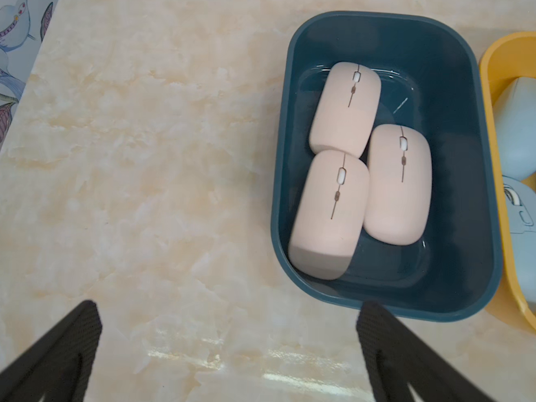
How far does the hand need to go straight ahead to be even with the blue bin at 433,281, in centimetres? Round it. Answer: 10
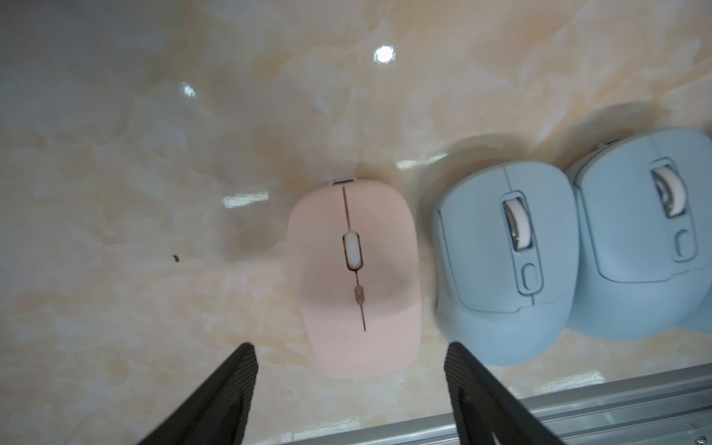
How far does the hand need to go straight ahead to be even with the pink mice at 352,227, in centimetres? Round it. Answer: 3
